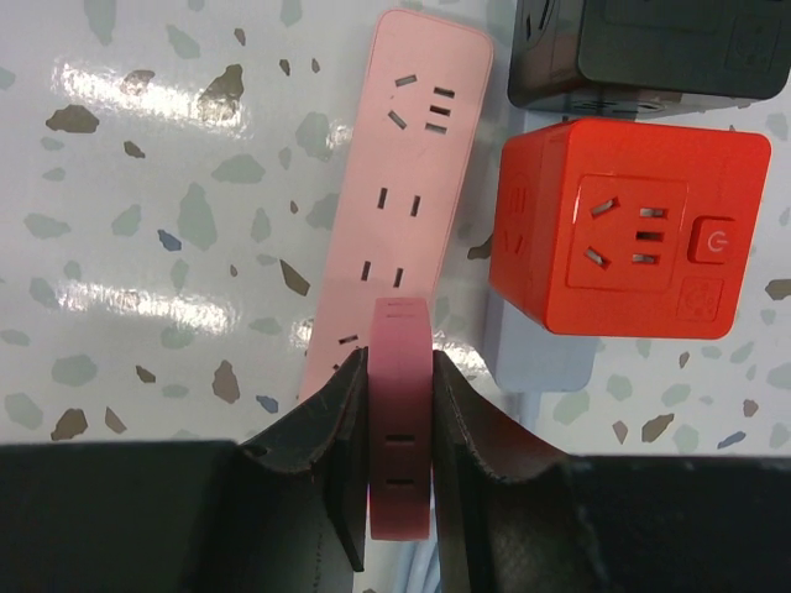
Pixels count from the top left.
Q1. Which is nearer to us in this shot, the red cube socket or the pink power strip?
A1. the red cube socket

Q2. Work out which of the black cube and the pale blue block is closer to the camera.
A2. the black cube

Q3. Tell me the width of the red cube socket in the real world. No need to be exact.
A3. 8cm

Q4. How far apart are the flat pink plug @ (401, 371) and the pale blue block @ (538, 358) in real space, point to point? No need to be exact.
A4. 10cm

